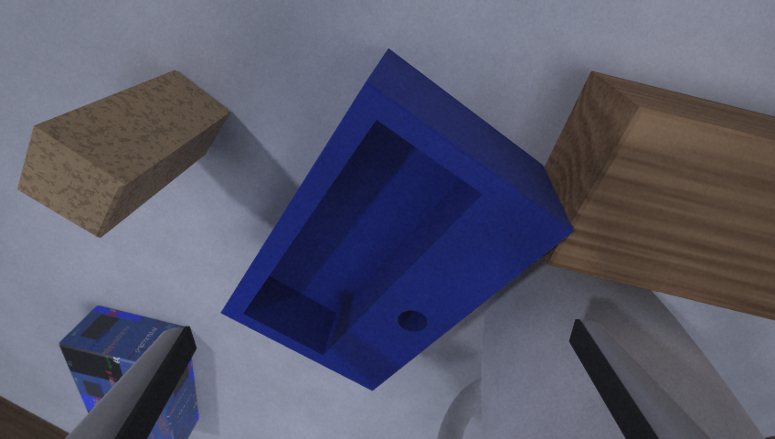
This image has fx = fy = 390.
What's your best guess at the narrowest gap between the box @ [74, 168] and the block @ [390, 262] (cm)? 3.3
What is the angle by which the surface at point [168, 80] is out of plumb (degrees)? 0
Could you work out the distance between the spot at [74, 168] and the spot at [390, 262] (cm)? 8.7
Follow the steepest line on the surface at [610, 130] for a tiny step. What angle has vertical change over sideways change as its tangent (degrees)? 90
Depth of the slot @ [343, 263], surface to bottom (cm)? 2.0
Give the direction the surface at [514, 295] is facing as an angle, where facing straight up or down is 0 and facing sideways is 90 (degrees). 83
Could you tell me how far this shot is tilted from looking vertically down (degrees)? 34
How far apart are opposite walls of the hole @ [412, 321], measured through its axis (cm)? 1.0
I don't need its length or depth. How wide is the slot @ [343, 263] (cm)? 3.1
